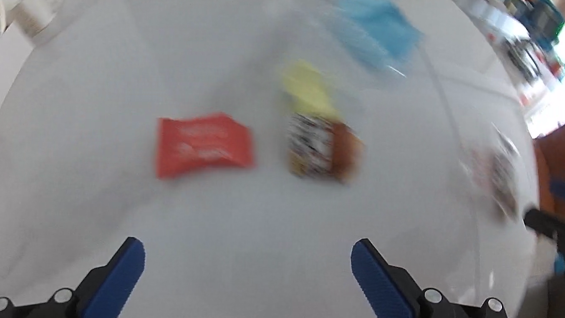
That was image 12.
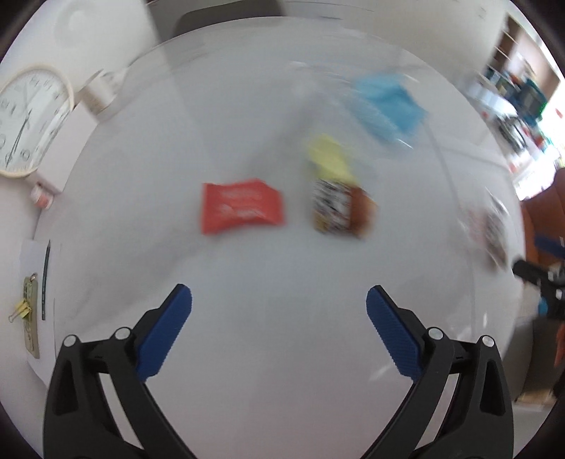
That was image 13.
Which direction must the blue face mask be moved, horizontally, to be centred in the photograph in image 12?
Left

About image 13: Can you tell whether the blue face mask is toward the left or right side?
Right

